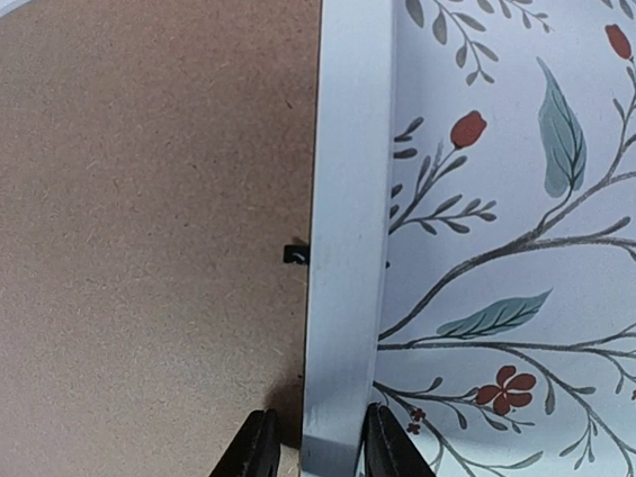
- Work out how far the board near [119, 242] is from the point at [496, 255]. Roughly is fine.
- The distance is about 10 cm.
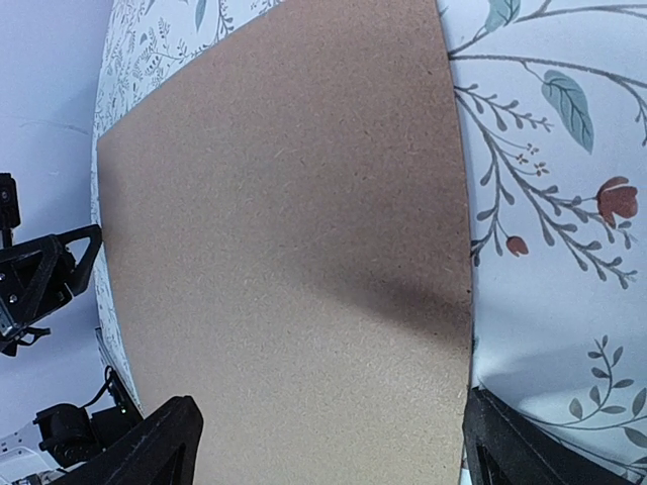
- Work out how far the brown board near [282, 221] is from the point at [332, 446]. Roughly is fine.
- The distance is about 10 cm.
